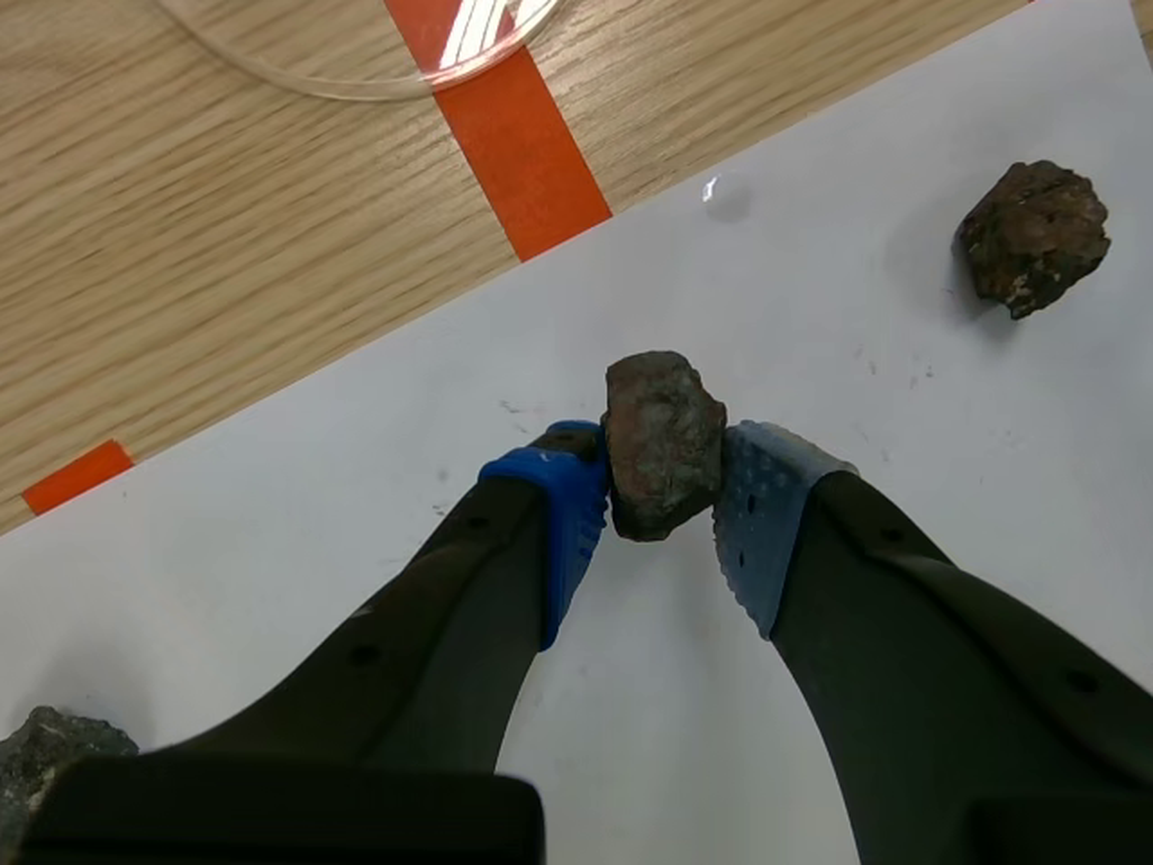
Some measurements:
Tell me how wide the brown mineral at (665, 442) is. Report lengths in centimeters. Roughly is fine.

approx. 2 cm

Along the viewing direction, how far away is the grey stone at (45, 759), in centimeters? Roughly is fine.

approx. 12 cm

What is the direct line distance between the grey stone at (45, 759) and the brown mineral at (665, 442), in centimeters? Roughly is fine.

approx. 12 cm

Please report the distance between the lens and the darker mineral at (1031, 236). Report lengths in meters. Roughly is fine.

approx. 0.12 m

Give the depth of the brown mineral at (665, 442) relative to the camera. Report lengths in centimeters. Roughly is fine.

approx. 12 cm

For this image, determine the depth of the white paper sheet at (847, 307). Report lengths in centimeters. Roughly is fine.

approx. 14 cm

